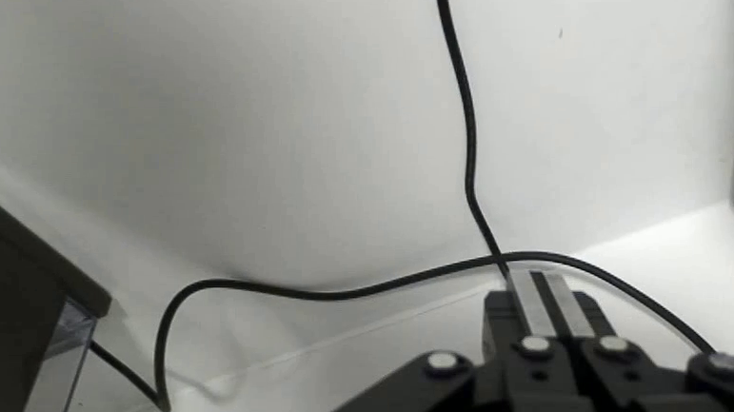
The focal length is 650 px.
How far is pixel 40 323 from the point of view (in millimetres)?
473

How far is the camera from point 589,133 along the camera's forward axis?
1.480 feet

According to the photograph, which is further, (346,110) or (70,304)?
(70,304)

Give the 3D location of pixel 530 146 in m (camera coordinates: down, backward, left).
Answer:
(-0.042, -0.456, -0.116)

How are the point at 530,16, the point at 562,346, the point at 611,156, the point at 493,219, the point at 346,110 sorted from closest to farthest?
the point at 562,346, the point at 530,16, the point at 346,110, the point at 611,156, the point at 493,219

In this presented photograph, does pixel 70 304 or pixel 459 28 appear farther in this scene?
pixel 70 304

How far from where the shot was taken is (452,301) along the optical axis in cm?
56.4

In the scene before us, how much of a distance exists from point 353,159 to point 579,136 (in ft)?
0.523

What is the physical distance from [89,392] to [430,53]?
0.476 m

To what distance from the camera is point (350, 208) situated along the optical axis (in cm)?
49.3

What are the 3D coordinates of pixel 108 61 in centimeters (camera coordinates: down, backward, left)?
(-8.7, -40.9, 15.5)

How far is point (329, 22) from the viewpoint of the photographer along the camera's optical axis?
39.3 cm

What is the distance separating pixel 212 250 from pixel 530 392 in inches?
17.31

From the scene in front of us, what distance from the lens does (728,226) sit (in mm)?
484

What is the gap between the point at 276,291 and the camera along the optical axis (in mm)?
549

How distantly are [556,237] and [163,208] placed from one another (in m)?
0.304

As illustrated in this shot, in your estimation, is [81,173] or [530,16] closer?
[530,16]

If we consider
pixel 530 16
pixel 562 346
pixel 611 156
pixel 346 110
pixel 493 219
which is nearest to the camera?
pixel 562 346

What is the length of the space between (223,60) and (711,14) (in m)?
0.301

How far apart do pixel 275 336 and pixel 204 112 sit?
0.244m

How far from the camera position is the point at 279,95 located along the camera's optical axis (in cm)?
42.6

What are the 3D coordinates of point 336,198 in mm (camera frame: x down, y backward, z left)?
(-5, -485, 22)

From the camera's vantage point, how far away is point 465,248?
1.715ft
